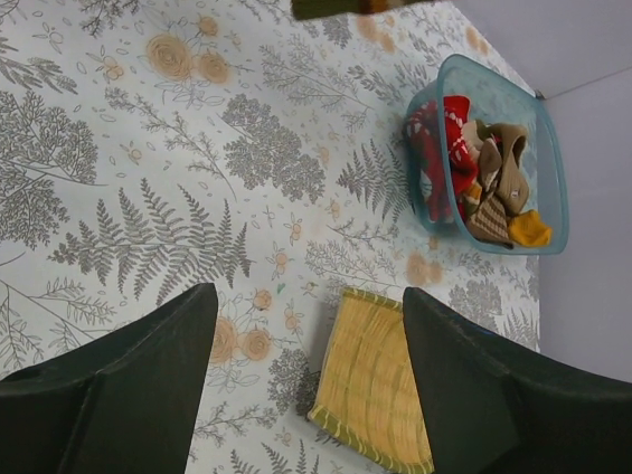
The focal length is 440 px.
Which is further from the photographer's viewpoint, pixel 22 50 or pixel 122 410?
pixel 22 50

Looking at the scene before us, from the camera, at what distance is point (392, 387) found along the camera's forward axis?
48.4cm

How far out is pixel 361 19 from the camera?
549mm

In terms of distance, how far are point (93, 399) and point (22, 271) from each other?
0.255 m

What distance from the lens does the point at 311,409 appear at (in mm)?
379

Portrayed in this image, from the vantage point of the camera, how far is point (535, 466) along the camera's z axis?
2.42 inches

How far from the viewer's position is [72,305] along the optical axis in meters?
0.291

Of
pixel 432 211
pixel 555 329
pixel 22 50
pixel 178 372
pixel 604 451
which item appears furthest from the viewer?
pixel 555 329

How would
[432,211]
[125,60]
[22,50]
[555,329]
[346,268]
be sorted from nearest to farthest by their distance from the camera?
[22,50], [125,60], [346,268], [432,211], [555,329]

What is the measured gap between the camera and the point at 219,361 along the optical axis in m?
0.358

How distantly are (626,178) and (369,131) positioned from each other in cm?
55.3

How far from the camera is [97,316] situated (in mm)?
301

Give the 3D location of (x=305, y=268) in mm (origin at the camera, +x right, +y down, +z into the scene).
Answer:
(-10, 31, 433)

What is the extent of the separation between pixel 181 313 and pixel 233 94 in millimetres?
329

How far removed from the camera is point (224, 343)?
36.2 cm

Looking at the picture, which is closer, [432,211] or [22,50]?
[22,50]

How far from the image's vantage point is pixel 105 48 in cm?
33.0

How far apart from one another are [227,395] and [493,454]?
1.042ft

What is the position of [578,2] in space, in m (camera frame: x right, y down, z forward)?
(0.431, -0.384, 0.720)

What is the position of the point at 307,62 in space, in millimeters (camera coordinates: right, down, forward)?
(-10, -188, 474)

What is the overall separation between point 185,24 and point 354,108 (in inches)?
8.30

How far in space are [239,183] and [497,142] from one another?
417 mm

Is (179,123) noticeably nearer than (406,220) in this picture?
Yes
